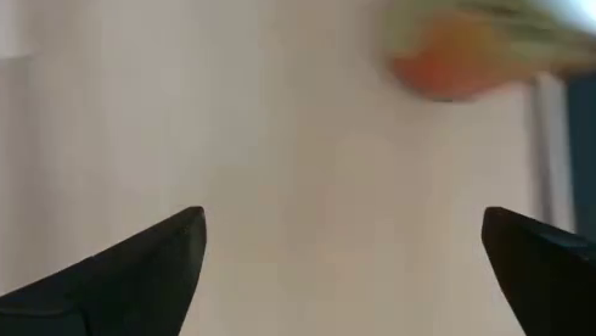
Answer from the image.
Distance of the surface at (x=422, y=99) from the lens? 22.0 centimeters
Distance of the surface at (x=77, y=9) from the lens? 21.0 centimeters
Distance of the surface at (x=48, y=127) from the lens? 21.3 centimeters
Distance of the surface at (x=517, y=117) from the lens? 22.3 centimeters
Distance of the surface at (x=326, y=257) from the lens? 21.7 centimeters
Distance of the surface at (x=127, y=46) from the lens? 21.3 centimeters
